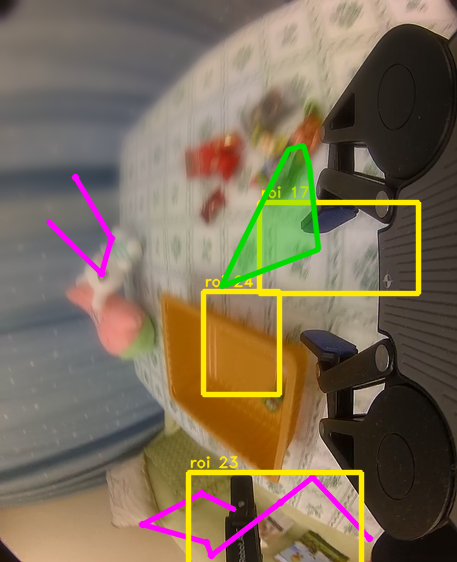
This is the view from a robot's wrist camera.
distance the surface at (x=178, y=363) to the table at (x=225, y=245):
22.5 centimeters.
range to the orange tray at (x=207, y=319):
32.0 centimeters.
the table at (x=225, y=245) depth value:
37.1 centimeters.
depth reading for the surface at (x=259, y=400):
36.7 centimeters.
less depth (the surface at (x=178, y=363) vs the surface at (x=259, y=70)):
The surface at (x=259, y=70).
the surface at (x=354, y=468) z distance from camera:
5.8 centimeters.
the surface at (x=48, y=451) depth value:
82.7 centimeters.
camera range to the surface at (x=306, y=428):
30.4 centimeters.
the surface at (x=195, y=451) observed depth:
105.9 centimeters.
